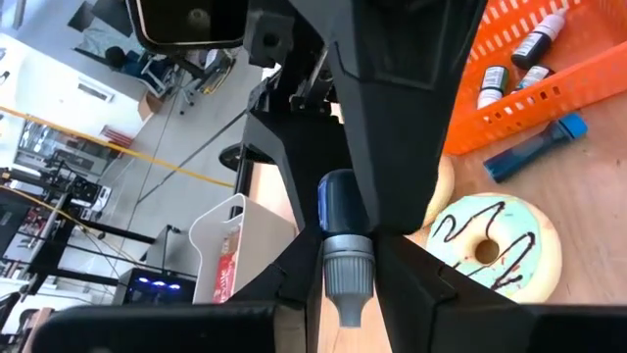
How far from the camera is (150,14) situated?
120 millimetres

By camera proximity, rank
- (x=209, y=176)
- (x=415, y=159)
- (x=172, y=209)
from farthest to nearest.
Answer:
(x=172, y=209) > (x=209, y=176) > (x=415, y=159)

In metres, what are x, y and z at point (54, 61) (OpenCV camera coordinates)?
(-3.883, -1.754, 4.657)

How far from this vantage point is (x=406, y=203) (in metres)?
0.077

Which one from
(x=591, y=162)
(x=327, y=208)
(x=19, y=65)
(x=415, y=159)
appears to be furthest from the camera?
(x=19, y=65)

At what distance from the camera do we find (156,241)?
3.060m

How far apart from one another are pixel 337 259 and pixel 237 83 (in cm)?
371.8

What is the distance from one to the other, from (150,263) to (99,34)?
3327 mm

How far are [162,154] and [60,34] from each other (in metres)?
2.186

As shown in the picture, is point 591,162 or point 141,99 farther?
point 141,99

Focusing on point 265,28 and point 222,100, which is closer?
point 265,28

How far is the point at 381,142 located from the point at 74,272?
2.997 metres

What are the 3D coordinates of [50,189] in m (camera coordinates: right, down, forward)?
(-2.034, 0.078, 2.403)

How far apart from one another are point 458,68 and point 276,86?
8.9 cm

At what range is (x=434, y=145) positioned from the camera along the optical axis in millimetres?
80

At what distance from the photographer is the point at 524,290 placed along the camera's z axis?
18.3cm

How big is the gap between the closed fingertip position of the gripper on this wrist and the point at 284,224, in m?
0.292

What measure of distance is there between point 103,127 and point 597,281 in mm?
6761

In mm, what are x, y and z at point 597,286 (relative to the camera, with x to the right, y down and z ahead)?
(162, 62, 181)

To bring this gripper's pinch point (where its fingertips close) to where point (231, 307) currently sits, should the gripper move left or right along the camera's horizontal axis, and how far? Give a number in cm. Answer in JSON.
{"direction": "left", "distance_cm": 2.0}

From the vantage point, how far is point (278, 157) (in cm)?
14.0

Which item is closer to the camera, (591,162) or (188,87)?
(591,162)

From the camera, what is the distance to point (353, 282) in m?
0.089

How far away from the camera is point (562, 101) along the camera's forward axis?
211 millimetres

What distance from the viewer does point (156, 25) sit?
12.4cm

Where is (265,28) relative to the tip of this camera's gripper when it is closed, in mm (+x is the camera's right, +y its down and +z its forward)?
(-31, -81, 20)

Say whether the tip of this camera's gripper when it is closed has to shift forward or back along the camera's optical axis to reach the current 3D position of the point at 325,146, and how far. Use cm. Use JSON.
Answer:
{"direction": "forward", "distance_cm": 3.7}
